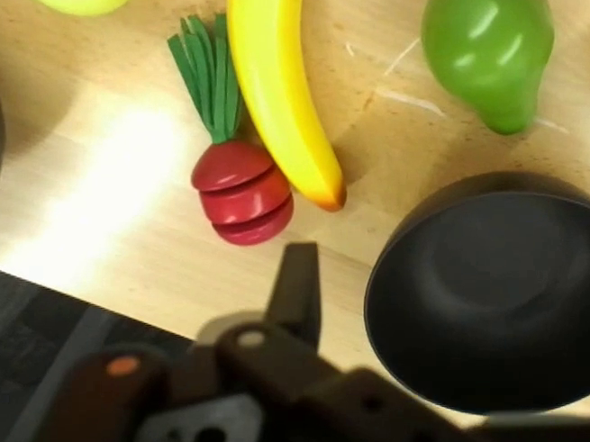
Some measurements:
closest to cam between the banana at pixel (x=268, y=64) and the matte black bowl at pixel (x=512, y=307)? The banana.
Is the green pear at pixel (x=489, y=37) at less than 19 centimeters from the camera? Yes or no? No.
Compute the depth of the sliced radish at pixel (x=243, y=196) in camera coordinates. 37.5 centimeters.
